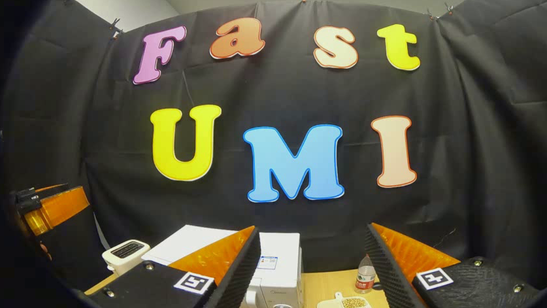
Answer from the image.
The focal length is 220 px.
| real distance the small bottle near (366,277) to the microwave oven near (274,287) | 0.318 m |
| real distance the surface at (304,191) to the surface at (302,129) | 0.247 m |
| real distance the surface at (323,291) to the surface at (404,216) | 0.447 m |
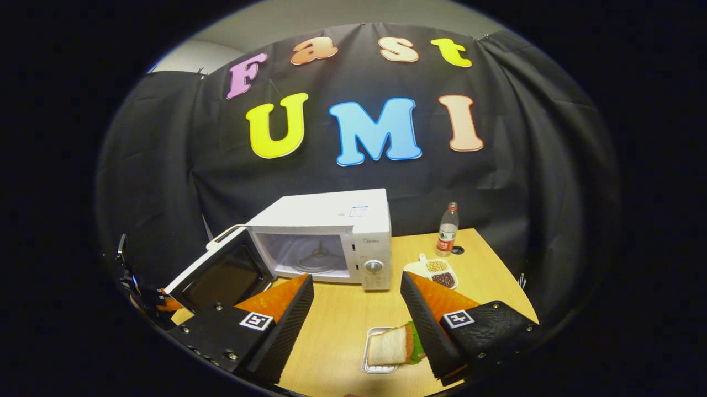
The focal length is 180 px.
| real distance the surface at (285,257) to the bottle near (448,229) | 0.574 m |
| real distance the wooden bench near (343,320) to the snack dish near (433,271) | 0.322 m |
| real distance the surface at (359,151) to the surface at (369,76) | 0.390 m |
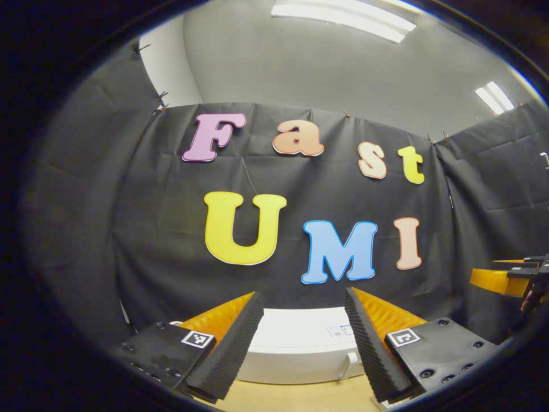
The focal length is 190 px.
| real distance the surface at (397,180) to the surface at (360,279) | 0.656 m |
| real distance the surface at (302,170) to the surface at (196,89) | 2.367 m |
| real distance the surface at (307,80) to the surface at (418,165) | 1.766 m |
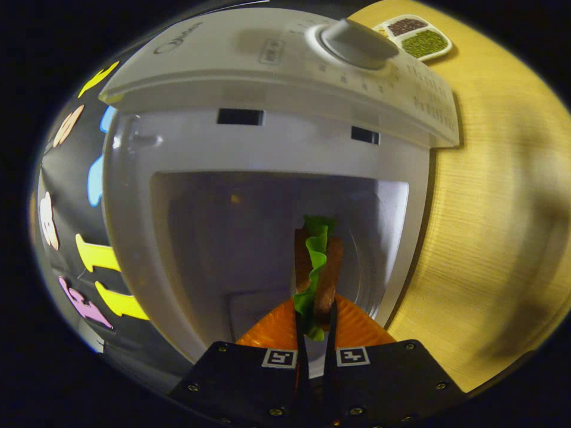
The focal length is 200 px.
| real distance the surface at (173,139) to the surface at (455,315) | 0.288 m |
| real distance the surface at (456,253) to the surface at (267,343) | 0.191 m |
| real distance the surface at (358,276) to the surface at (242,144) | 0.195 m |
